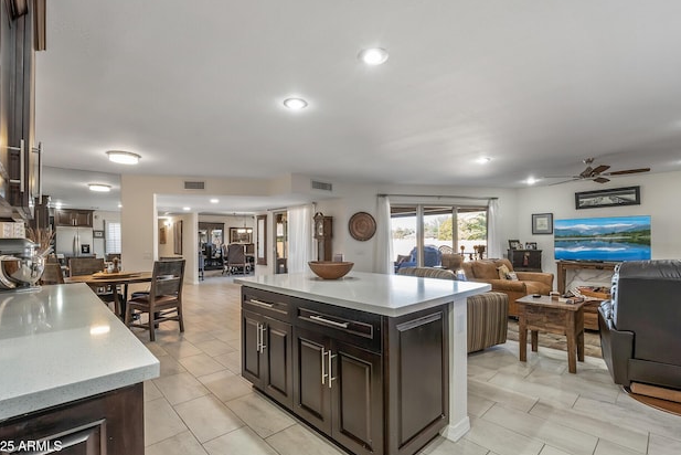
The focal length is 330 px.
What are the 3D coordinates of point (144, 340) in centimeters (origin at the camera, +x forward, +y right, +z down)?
(419, -252, 145)

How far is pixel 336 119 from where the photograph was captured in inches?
121

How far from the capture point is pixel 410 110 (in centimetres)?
289

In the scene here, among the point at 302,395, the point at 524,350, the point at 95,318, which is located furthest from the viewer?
the point at 524,350

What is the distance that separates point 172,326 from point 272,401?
3.05 m

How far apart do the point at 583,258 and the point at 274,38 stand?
7403 mm

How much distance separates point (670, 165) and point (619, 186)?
3.73 ft

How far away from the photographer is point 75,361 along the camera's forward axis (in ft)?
2.74

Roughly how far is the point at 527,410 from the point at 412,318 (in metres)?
1.41

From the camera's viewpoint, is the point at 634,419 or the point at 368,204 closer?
the point at 634,419

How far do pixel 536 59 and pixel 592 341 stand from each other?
3610mm

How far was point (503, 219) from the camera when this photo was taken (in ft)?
25.8

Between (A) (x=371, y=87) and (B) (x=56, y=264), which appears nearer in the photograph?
(A) (x=371, y=87)

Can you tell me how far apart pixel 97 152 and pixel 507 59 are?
175 inches

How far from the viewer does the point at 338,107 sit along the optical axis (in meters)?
2.79

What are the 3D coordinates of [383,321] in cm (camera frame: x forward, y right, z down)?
(172, 22, 49)

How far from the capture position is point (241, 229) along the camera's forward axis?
1321 cm

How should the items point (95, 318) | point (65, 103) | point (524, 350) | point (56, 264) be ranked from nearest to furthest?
point (95, 318)
point (65, 103)
point (524, 350)
point (56, 264)

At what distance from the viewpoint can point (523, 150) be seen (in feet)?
14.2

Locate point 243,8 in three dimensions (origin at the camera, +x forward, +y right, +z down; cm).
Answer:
(159, -47, -105)

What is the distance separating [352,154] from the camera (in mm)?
4333

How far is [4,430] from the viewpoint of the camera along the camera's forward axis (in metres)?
0.66
